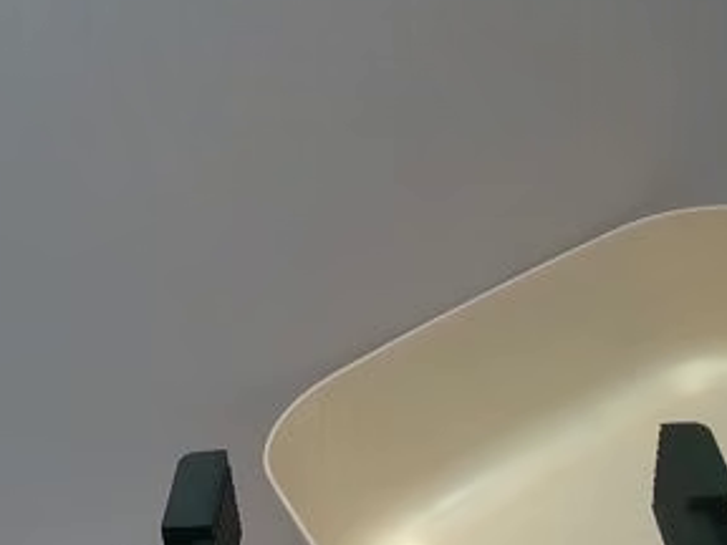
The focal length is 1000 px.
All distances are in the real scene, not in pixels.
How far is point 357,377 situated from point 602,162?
0.150 metres

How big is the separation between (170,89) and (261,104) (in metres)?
0.034

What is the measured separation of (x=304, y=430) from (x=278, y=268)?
0.204 ft

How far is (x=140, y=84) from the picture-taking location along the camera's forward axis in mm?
341

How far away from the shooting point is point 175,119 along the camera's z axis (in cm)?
35.0

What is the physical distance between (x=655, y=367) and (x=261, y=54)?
0.233 meters

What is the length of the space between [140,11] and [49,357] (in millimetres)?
123

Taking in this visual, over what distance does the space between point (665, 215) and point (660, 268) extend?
25 millimetres

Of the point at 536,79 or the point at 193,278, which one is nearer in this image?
the point at 193,278

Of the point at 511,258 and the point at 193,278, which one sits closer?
the point at 193,278

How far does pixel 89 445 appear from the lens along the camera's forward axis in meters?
0.366

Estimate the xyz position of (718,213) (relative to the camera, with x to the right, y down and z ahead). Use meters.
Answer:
(0.160, -0.027, 0.442)

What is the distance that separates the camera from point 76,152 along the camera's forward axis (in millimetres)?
337

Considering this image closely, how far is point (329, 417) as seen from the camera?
38.8 cm

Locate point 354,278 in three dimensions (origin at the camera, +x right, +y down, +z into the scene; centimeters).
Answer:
(-0.3, 0.3, 40.0)

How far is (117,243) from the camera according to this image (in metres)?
0.351

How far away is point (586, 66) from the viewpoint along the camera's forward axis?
1.396 ft

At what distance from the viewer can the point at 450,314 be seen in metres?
0.408

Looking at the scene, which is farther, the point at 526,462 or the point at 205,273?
the point at 526,462

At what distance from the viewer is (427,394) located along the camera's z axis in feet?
1.354

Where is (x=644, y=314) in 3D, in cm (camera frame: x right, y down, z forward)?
(13.0, 1.9, 45.5)
